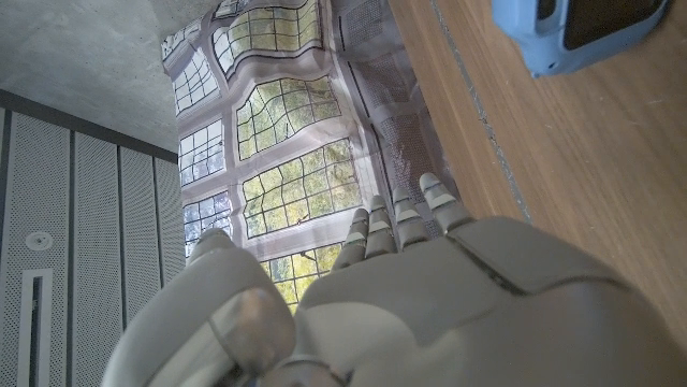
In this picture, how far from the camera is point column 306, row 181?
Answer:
60.4 centimetres
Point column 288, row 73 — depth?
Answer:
68.2 centimetres
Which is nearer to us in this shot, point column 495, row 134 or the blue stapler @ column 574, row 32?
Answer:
the blue stapler @ column 574, row 32
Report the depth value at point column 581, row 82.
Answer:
16.3 centimetres
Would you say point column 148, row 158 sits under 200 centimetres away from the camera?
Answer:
yes
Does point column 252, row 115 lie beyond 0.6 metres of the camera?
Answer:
yes
